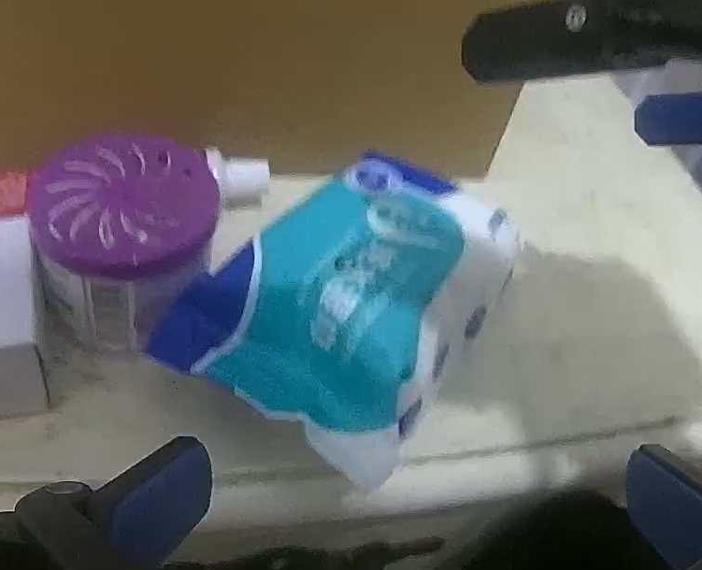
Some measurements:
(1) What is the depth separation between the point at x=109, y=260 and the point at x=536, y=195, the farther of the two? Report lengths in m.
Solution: 0.142
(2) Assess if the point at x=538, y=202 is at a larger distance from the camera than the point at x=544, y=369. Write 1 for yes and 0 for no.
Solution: 1
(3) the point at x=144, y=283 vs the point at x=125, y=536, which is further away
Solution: point at x=144, y=283
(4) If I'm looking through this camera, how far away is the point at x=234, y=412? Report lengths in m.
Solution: 0.214
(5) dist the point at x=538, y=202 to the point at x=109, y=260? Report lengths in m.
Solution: 0.208
